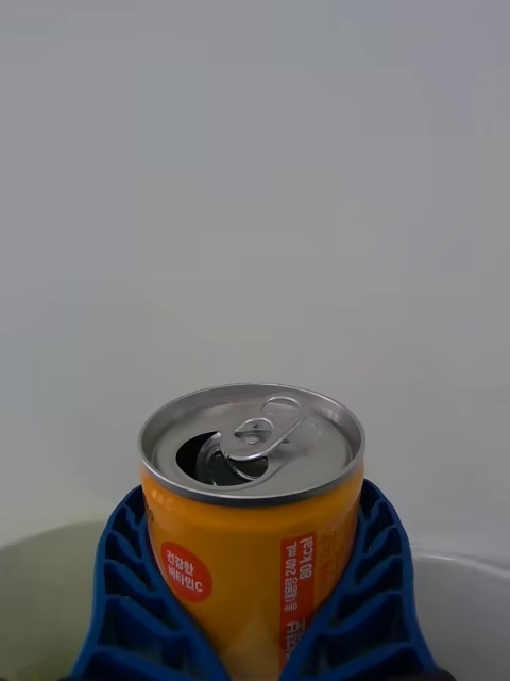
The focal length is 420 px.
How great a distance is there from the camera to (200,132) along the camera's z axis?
23.8 centimetres

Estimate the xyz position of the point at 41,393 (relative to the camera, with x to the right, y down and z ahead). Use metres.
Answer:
(-0.153, 0.037, 0.299)

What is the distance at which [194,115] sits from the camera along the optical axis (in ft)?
0.78

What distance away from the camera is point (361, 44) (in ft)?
0.70

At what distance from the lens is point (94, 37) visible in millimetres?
243

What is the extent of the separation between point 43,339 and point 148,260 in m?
0.10

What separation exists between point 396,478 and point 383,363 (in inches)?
2.88

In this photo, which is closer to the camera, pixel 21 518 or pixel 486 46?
pixel 486 46

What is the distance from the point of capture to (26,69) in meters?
0.26

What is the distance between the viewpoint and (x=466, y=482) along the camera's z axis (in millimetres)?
242

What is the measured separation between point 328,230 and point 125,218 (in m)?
0.12

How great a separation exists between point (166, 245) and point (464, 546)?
260mm

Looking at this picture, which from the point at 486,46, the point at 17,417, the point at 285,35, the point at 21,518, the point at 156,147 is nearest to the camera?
the point at 486,46

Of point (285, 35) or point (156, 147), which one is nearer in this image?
point (285, 35)

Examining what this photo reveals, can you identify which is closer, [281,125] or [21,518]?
[281,125]

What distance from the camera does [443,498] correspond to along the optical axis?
9.76 inches

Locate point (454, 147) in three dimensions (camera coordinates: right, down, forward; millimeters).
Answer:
(101, -98, 208)

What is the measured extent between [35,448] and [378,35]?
1.142 feet

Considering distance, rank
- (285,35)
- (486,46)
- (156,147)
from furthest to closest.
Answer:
1. (156,147)
2. (285,35)
3. (486,46)

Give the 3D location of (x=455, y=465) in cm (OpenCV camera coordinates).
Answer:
(11.7, 7.2, 24.0)

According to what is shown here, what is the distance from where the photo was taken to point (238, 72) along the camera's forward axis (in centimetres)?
22.6

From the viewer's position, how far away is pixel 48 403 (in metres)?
0.30

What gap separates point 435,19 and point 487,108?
0.05 m
